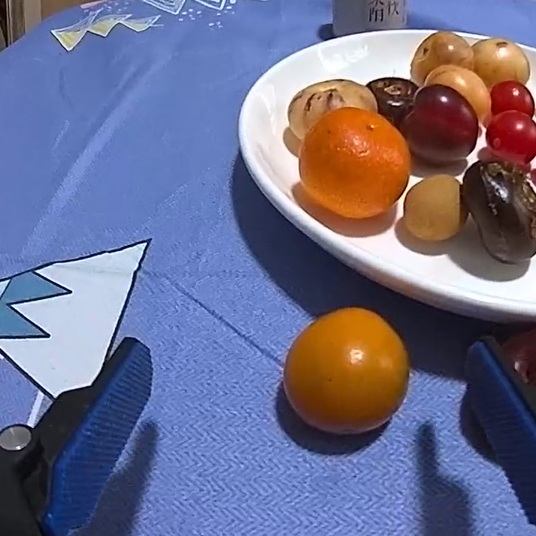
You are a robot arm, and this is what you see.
the small red tomato located at <512, 134> range from camera: 218 millimeters
the orange fruit located at <353, 161> span across: 45 millimeters
